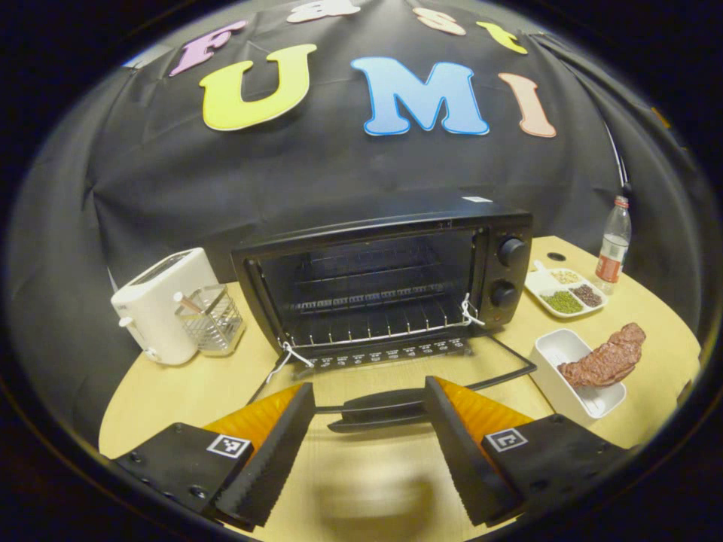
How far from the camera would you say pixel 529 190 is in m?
0.539

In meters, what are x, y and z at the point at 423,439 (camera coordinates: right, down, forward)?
(0.064, 0.194, 0.182)

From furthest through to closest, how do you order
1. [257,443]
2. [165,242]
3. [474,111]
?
[165,242]
[474,111]
[257,443]

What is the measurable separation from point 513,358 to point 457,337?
8.9 centimetres

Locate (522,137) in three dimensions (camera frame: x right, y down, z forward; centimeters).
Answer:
(46.5, -44.4, 47.4)

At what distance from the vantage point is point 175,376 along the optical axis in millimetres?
285

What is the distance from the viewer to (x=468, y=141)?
0.485 metres

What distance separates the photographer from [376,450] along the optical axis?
0.583 ft

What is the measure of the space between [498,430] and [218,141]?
0.693 metres

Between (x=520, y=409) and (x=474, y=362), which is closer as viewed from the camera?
(x=520, y=409)

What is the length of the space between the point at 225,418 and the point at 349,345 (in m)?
0.232

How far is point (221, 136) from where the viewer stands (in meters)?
0.420

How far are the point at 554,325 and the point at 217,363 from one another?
0.558 metres

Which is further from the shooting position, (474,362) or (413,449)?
(474,362)

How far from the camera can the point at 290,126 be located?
0.441 meters

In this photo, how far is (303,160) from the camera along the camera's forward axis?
19.00 inches

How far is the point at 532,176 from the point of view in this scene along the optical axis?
0.521m
